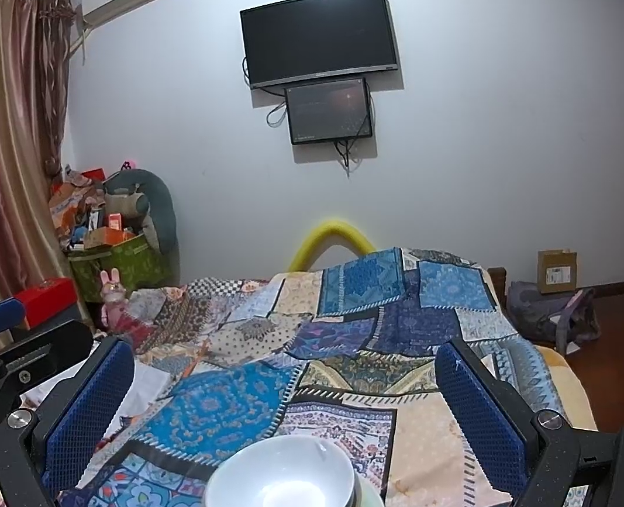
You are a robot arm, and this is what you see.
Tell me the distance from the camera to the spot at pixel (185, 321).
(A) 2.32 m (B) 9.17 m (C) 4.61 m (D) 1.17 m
D

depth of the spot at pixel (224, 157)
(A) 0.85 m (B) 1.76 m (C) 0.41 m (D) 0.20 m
B

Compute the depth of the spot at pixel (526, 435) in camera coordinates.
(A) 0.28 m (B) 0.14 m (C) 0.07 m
C

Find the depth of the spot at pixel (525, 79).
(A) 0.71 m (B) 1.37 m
B

